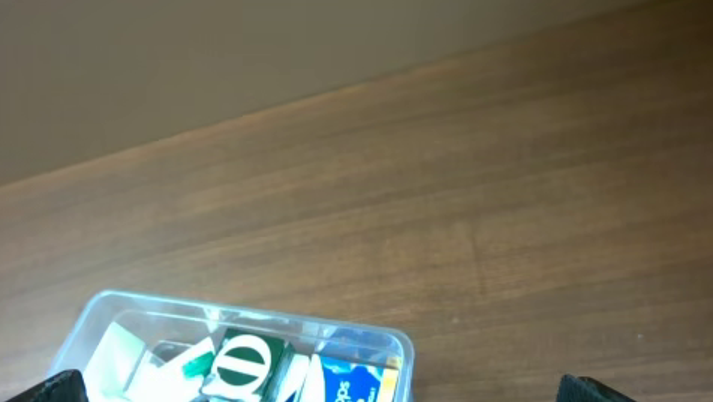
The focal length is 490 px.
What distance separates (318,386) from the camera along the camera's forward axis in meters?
0.414

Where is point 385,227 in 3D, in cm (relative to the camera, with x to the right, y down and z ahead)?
(3.3, 3.0, 55.5)

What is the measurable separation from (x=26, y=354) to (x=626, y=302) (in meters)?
0.655

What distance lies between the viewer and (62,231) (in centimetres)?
68.0

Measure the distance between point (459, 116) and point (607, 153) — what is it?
18.0 cm

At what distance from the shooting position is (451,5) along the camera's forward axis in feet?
2.178

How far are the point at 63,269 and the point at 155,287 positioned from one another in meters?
0.160

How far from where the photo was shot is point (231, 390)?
1.300 ft

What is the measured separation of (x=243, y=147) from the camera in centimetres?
70.1

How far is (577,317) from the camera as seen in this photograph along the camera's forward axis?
0.443 meters

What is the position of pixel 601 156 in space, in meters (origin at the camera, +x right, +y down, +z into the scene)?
(0.270, -0.048, 0.549)

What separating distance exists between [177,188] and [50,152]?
256mm

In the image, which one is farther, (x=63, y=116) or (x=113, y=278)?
(x=63, y=116)

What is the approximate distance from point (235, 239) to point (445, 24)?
0.409 meters

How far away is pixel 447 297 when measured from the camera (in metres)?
0.483

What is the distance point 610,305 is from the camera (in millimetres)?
444

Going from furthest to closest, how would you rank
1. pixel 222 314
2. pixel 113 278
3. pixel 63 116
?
pixel 63 116 → pixel 113 278 → pixel 222 314

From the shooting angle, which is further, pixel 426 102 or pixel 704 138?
pixel 426 102

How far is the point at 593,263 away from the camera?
472 mm

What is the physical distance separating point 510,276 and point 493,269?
1.8 centimetres

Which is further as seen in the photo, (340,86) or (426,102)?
(340,86)

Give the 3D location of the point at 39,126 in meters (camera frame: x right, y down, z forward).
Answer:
(-0.482, -0.113, 0.717)

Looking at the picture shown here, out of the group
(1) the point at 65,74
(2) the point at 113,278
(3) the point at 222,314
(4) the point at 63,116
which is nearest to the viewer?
(3) the point at 222,314
